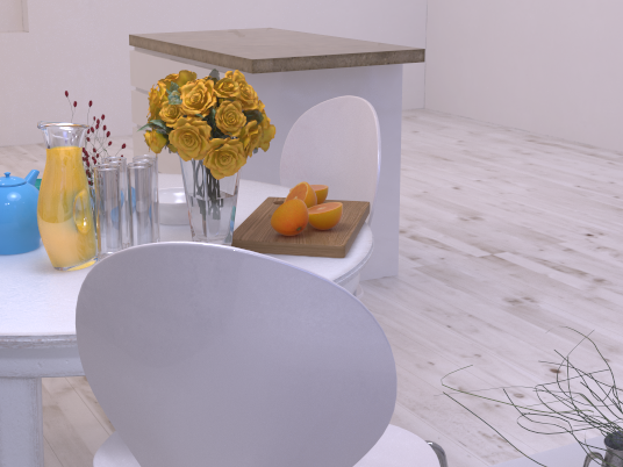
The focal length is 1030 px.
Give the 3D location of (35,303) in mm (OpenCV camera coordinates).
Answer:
(-443, 113, 1635)

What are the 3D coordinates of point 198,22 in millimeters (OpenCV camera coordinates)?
(-747, -1392, 6719)

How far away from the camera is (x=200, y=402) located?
128 centimetres

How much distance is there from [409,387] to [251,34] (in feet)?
6.04

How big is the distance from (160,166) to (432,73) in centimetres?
397

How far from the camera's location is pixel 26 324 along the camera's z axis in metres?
1.54

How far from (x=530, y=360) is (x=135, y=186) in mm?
1667

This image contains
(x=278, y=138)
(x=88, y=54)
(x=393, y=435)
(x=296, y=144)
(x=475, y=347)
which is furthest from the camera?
(x=88, y=54)

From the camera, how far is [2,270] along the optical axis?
5.92ft

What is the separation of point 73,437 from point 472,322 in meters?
1.39

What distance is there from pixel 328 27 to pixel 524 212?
2920mm

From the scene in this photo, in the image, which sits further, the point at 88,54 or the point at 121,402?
the point at 88,54

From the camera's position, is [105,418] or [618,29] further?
[618,29]

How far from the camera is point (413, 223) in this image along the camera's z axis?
4552 millimetres

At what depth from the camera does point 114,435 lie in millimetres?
1588

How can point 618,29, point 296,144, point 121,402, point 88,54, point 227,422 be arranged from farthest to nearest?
1. point 88,54
2. point 618,29
3. point 296,144
4. point 121,402
5. point 227,422

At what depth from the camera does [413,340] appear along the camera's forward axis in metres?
3.21

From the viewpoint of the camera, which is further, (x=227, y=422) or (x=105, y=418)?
(x=105, y=418)

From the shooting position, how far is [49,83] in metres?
6.33

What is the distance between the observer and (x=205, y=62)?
3532 millimetres

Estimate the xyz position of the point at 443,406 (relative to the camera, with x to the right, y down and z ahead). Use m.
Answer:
(0.35, 0.45, 2.77)

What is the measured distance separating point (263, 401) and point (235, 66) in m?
2.20

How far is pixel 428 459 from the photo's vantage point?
154 centimetres
